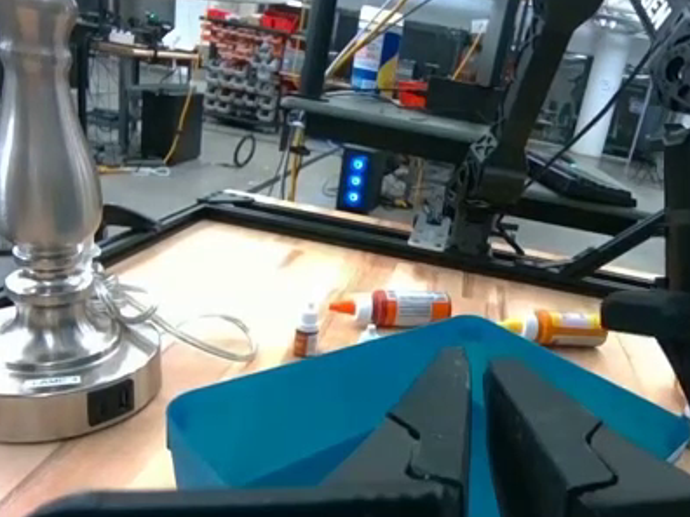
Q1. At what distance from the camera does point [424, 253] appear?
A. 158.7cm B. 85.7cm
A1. B.

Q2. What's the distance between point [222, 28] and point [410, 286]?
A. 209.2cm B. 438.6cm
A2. B.

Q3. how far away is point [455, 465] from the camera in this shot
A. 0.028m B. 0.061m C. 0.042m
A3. B.

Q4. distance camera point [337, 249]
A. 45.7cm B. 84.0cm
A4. B.

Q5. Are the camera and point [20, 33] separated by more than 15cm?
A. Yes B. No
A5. A.

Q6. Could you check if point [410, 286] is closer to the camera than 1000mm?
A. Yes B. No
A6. A.

